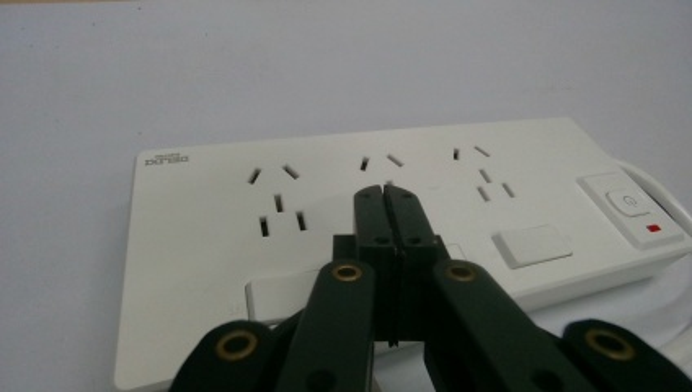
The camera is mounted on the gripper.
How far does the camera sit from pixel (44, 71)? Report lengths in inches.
7.6 inches
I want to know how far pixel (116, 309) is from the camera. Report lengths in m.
0.120 metres
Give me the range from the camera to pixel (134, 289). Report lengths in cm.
10.1 centimetres
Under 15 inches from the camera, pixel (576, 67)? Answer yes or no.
Yes
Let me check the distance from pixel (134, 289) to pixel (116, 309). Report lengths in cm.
2.8 centimetres
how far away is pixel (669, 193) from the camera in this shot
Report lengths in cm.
19.2 centimetres
